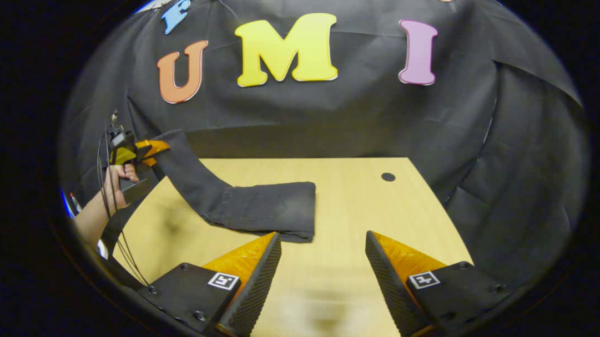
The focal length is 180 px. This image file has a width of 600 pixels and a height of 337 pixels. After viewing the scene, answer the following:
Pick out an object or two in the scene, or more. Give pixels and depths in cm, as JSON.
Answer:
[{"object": "wooden table", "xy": [344, 203], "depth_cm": 52.2}]

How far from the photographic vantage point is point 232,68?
0.555 metres

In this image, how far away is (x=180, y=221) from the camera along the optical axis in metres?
0.479

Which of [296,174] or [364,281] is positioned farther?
[296,174]

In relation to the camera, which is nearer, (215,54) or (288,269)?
(288,269)

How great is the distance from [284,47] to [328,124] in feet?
1.211

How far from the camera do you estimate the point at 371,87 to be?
1.705ft

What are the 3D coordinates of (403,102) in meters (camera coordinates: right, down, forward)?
(0.367, -0.274, 0.525)

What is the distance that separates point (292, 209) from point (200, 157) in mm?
668

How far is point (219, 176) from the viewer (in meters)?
0.699

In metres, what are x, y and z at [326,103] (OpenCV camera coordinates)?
(0.088, -0.262, 0.587)

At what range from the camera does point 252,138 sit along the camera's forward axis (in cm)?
72.7

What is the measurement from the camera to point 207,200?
1.598 ft

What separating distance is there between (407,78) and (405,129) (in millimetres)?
229

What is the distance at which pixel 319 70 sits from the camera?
0.521 metres

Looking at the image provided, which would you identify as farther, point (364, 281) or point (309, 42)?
point (309, 42)

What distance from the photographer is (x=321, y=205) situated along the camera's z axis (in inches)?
20.64

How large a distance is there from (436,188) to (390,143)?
1.343 feet
